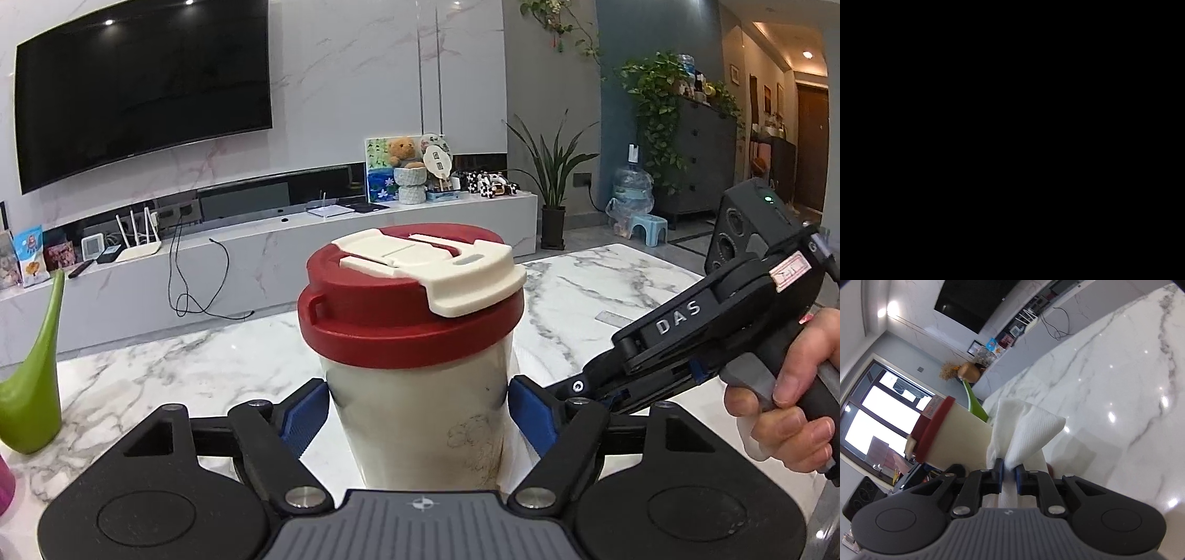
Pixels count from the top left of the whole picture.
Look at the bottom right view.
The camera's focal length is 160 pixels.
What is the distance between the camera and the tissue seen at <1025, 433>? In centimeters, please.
12.3 centimeters
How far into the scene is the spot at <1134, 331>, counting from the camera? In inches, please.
7.3 inches
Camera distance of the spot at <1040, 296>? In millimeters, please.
1139 millimeters
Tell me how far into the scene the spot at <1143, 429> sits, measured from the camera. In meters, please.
0.132 meters
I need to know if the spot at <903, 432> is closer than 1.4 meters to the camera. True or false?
false
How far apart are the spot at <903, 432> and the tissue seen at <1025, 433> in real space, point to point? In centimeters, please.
310.9 centimeters
